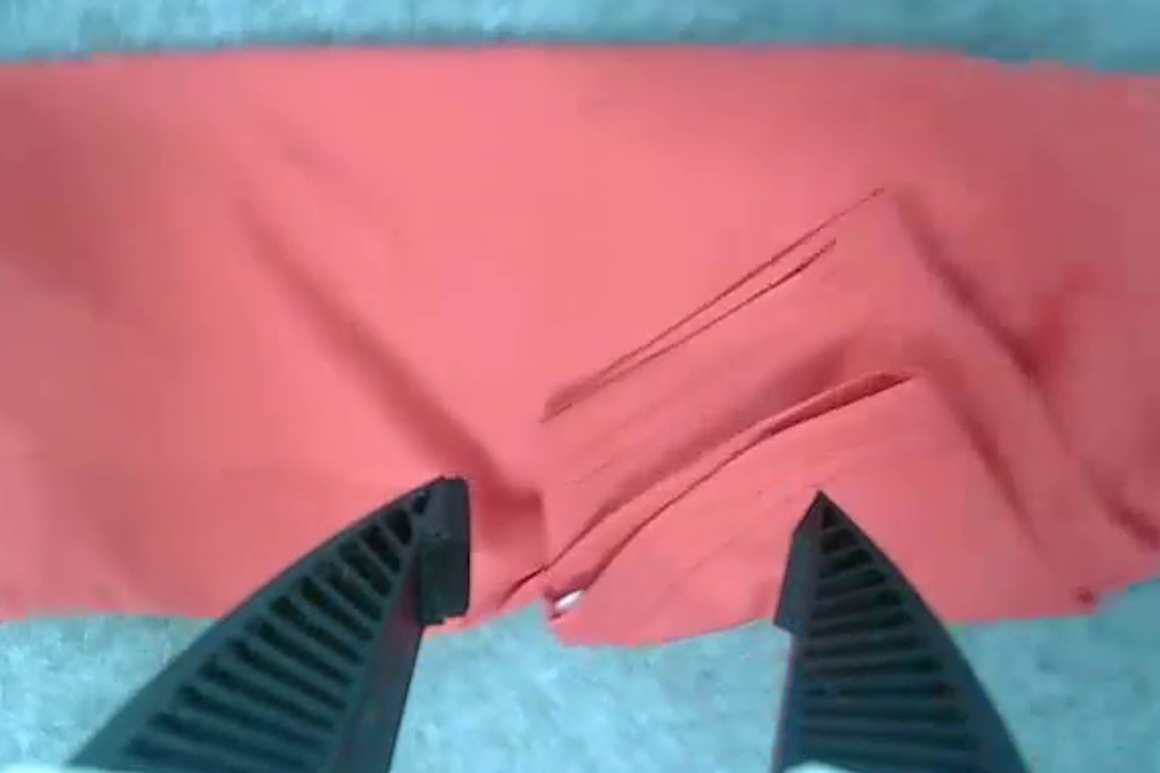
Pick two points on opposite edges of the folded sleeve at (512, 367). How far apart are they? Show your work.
Real size ≈ 13.9 cm
Endpoints: (512, 47), (512, 608)
Size in the image = 608 - 47 = 561 px
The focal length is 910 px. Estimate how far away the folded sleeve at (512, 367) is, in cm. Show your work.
Depth = focal length · real size / size in the image = 910 · 13.9 / 561 = 22.5 cm
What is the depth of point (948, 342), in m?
0.200
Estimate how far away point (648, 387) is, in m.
0.224
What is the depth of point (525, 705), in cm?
26.0
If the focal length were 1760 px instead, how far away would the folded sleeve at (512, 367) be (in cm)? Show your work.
Depth = focal length · real size / size in the image = 1760 · 13.9 / 561 = 43.6 cm
